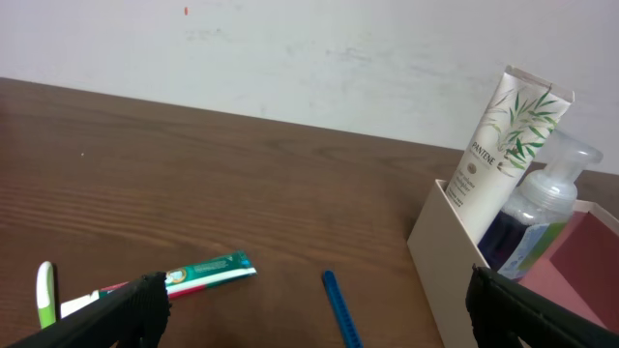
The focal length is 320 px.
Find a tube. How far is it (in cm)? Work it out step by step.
Pixel: (529, 102)
Edge pixels: (455, 210), (543, 80)
Size in the image = sqrt((543 - 455)**2 + (210 - 80)**2) = 157 px
Physical size ~ 12.4 cm
Distance from the camera = focal length * physical size / size in the image = 320 * 12.4 / 157 = 25.3 cm
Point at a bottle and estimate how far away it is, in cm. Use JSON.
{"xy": [527, 225], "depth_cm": 28.0}
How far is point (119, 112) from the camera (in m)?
0.52
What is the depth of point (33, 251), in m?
0.27
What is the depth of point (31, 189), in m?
0.34
